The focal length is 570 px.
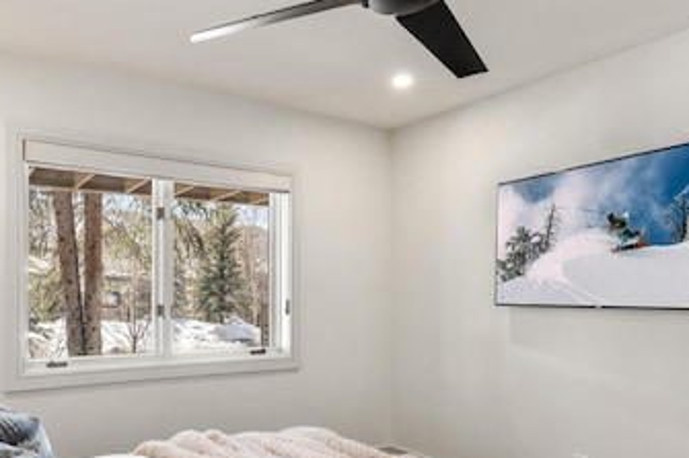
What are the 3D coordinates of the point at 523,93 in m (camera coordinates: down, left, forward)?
(-0.78, -1.04, 3.71)

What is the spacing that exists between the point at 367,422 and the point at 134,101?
270 centimetres

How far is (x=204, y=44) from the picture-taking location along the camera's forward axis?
9.71 ft

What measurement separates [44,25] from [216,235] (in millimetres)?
1568

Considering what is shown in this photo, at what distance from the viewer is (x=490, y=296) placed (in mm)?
3726

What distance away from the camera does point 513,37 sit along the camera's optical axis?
3.06 m

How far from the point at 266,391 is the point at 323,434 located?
133 centimetres

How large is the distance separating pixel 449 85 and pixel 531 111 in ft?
1.66

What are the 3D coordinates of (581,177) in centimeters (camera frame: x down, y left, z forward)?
(-24, -122, 324)

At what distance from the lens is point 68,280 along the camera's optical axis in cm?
313

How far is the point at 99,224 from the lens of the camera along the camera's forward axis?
3273 mm

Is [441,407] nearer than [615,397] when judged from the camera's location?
No

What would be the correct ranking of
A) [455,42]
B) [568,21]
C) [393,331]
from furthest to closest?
[393,331] → [568,21] → [455,42]

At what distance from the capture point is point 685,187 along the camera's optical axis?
9.22ft

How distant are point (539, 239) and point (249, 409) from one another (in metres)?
2.03

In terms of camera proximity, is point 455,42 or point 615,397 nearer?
point 455,42

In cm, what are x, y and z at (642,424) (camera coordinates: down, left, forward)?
(99, -147, 295)

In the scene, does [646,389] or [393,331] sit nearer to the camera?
[646,389]

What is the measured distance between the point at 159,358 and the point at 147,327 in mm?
208

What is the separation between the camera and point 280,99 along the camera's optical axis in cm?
382

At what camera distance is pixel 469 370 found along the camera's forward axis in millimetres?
3779

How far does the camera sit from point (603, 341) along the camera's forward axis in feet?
10.3

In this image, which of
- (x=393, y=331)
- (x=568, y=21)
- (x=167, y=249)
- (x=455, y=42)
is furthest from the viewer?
(x=393, y=331)
